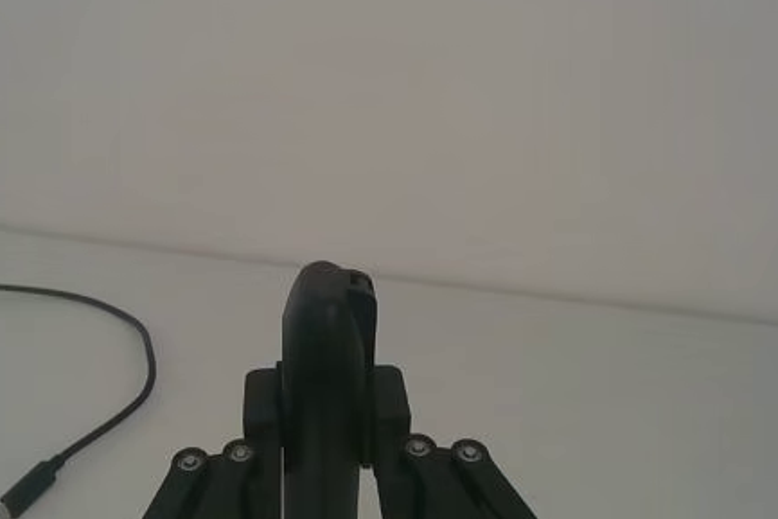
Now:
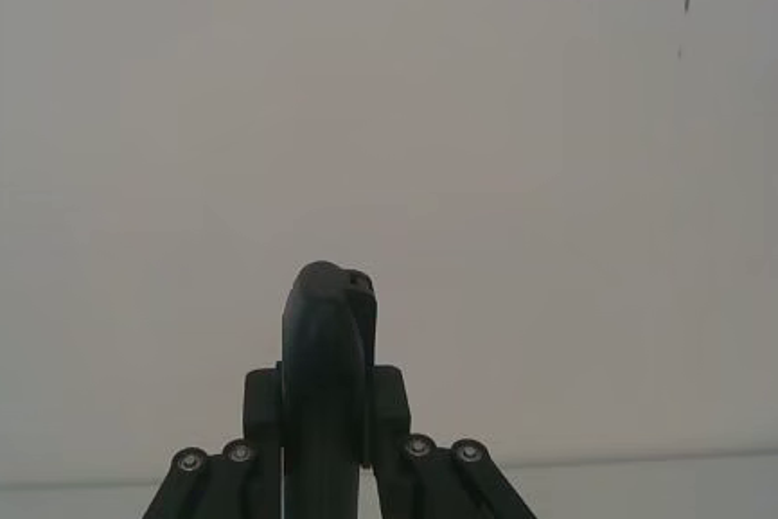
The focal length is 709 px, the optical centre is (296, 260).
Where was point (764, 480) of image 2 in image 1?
[643, 324]
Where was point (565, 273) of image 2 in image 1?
[528, 85]
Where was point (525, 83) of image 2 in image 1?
out of view
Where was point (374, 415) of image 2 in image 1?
on the gripper
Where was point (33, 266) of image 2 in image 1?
out of view
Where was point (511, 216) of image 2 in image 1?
[497, 7]
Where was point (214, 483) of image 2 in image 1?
on the gripper
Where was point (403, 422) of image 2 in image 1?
on the gripper
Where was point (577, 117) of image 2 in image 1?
out of view
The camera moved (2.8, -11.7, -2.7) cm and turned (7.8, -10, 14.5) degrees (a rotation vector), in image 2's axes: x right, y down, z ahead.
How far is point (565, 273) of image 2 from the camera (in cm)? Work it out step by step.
In image 1: (528, 85)
Lens distortion: small
Without the rotation = (528, 85) rotated by (-7.8, 10, -14.5) degrees = (621, 105)
Parallax in y = 105 − 273 = -168 px
Pixels from centre = 105 − 260 = -155 px
Depth = (focal length × move down − pixels from centre × move ahead) / parallax = (709 × (-11.7) − (-155) × (-2.7)) / (-168) = (-8295.3 − 418.5) / (-168) = -8713.8 / (-168) = 51.9 cm
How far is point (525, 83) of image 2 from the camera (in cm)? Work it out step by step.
In image 1: out of view, so can't triangulate
Depth by eye ≈ 46.5 cm
